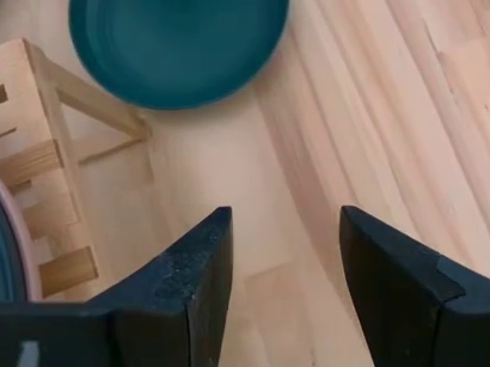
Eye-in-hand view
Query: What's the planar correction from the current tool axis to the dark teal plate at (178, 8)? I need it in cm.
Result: left: 8.2 cm; up: 5.6 cm
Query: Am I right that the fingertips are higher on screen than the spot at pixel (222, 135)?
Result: no
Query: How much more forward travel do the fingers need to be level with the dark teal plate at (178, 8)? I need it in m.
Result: 0.294 m
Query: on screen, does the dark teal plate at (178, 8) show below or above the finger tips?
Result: above
